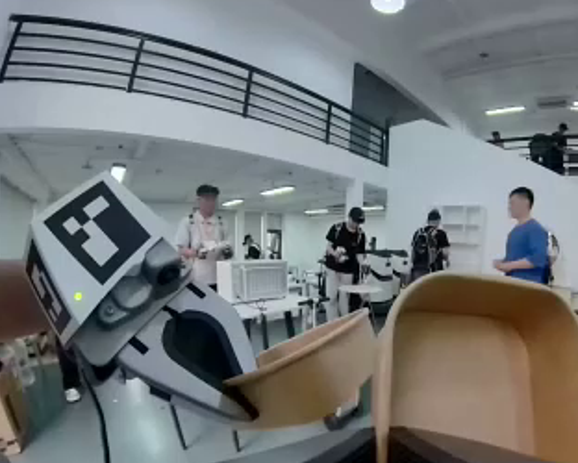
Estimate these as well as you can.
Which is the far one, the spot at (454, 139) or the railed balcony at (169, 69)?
the spot at (454, 139)
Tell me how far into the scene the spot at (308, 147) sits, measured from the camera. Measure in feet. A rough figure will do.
14 ft
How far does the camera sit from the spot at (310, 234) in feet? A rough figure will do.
23 ft
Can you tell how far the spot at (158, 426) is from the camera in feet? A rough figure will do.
5 ft
